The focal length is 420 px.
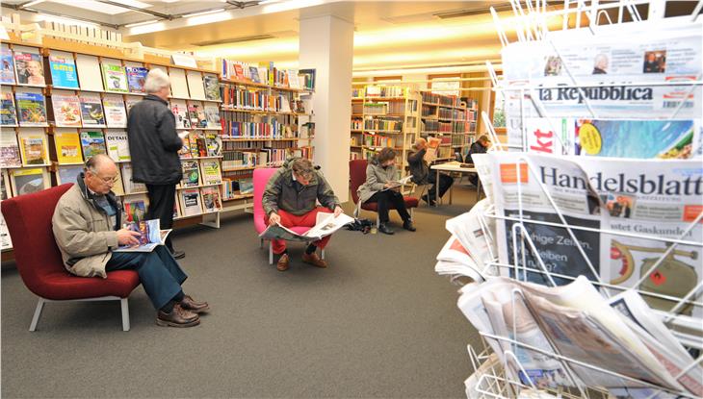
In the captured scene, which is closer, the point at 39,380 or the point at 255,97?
the point at 39,380

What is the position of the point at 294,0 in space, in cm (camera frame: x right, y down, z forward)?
(-87, -303, 643)

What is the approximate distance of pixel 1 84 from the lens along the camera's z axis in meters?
3.38

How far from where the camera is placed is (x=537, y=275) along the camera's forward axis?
0.86 metres

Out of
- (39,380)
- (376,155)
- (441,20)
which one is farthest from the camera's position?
(441,20)

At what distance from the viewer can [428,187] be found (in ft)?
23.4

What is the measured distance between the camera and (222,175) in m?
5.75

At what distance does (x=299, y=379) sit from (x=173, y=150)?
8.71 feet

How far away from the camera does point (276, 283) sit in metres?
3.55

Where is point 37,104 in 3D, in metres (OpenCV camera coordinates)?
(-2.71, -0.82, 3.65)

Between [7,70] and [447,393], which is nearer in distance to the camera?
[447,393]

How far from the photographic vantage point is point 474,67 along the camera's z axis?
10.1m

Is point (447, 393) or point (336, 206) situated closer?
point (447, 393)

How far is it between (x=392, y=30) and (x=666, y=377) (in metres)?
8.56

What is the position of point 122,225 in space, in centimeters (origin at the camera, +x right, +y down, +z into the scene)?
(-161, 18, 298)

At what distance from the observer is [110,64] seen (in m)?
4.12

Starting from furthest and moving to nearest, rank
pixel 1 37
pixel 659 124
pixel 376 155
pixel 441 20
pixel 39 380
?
pixel 441 20 → pixel 376 155 → pixel 1 37 → pixel 39 380 → pixel 659 124

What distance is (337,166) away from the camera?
7.23 metres

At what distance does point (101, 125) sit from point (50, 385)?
106 inches

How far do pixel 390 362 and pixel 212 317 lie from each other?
1.28m

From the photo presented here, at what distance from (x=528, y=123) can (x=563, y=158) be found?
13cm

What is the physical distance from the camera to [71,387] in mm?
2086

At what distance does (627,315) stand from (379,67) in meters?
13.7
